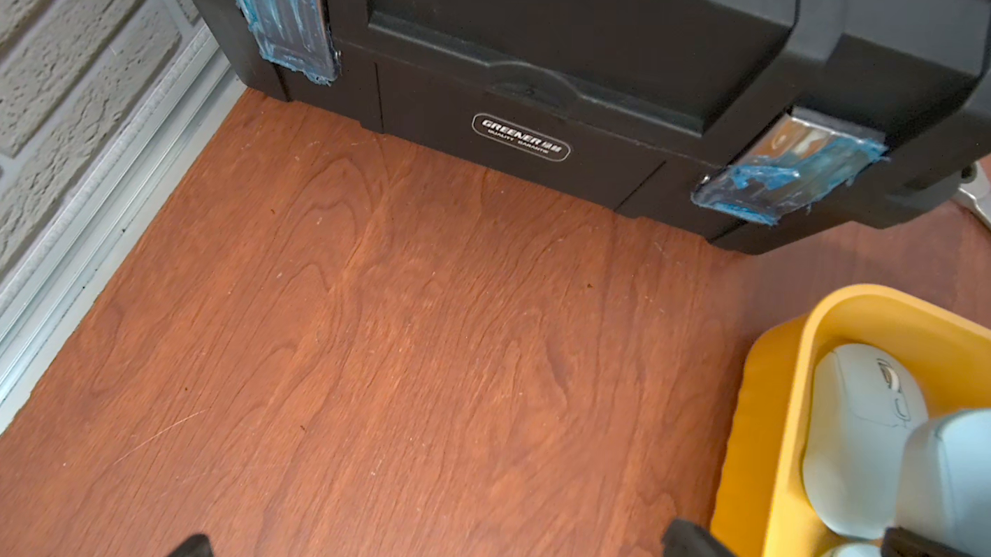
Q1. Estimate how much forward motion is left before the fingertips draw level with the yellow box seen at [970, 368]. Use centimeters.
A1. Roughly 16.2 cm

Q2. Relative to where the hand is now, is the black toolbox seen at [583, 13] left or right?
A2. Right

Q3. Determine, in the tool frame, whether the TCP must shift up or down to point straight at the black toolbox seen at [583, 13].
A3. Up

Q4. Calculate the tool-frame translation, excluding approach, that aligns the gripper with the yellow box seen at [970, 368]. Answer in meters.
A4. 0.309 m right / 0.087 m down

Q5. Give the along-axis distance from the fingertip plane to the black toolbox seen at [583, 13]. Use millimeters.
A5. Roughly 158 mm

